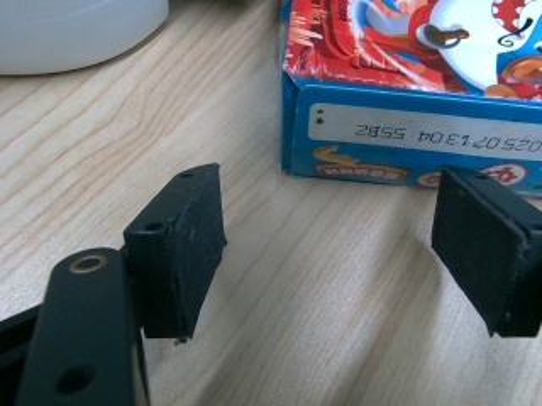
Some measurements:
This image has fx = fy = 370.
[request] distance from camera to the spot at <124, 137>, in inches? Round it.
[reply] around 5 inches
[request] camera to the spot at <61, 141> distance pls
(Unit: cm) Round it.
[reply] around 13 centimeters
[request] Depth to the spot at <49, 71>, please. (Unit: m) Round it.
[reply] around 0.13 meters
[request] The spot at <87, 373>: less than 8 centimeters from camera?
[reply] yep
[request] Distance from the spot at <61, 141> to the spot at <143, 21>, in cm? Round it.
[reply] around 5 centimeters
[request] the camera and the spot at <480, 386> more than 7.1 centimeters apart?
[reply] yep
